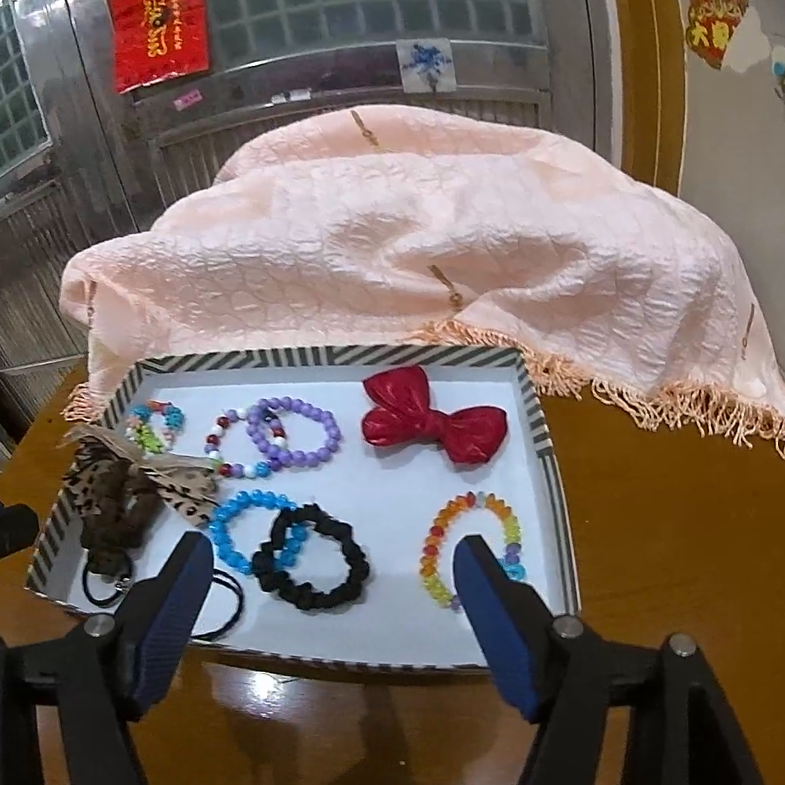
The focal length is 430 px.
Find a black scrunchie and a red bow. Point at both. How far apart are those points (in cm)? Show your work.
Black scrunchie: at (314, 559), depth: about 24.8 cm
Red bow: at (436, 423), depth: about 27.9 cm
Offset across the image: about 11.4 cm
Depth offset = 27.9 - 24.8 = 3.1 cm
Straight-line distance = sqrt(offset across the image^2 + depth offset^2) = sqrt(11.4^2 + 3.1^2) = 11.8 cm
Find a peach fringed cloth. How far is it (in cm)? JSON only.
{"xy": [418, 246], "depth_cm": 34.8}
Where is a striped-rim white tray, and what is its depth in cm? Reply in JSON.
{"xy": [547, 441], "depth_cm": 23.8}
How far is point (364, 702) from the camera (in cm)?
18.7
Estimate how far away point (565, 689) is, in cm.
5.5
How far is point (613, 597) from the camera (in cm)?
19.4
